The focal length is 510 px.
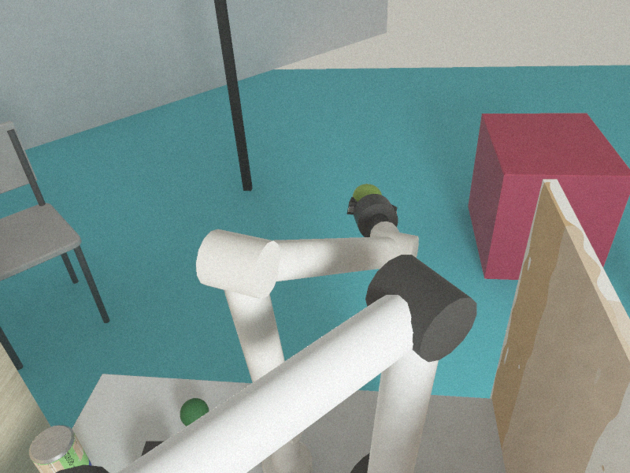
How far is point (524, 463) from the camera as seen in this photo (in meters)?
0.811

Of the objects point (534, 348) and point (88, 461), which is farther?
point (88, 461)

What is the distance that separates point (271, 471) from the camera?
0.906 meters

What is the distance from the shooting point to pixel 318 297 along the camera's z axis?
2.397 m

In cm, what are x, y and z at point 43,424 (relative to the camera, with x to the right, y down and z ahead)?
(-68.4, 47.4, 129.8)

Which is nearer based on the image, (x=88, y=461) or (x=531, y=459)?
(x=531, y=459)

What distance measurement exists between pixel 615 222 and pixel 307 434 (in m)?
1.802

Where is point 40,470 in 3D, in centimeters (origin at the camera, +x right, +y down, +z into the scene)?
(-46.9, 39.9, 87.9)

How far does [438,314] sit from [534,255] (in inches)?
12.94

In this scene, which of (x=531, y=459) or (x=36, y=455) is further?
(x=36, y=455)

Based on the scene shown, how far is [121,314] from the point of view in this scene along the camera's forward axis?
7.787 ft

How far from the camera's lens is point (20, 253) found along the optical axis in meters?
2.015

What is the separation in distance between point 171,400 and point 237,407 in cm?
66.4

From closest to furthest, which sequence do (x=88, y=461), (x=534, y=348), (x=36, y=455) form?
(x=534, y=348), (x=36, y=455), (x=88, y=461)

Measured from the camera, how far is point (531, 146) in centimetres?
229.6

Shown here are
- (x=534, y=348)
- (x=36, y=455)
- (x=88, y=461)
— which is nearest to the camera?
(x=534, y=348)

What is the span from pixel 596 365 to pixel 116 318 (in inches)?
85.77

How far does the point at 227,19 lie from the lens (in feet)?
8.561

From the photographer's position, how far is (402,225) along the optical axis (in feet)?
9.290

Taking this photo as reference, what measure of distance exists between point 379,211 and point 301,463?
0.483 meters

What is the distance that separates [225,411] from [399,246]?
461 mm

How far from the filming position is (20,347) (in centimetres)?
223.8

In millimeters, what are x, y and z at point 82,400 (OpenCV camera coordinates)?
(-903, 634, 1997)
